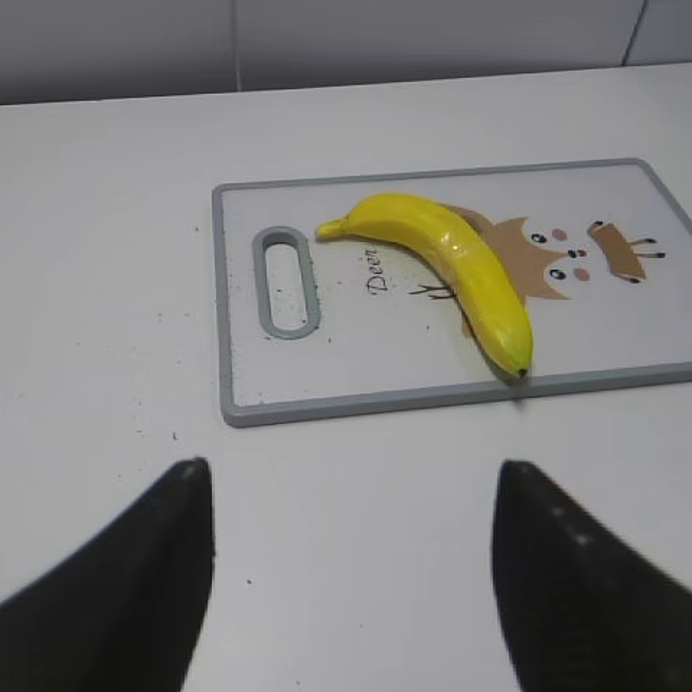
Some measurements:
Operator: Robot self-check: advance 81 cm in gripper direction; still short of the board @ [682, 332]? (Y/N)
Robot: N
Operator: Is the board @ [682, 332] located on the left relative to the gripper in this image? (Y/N)
Robot: N
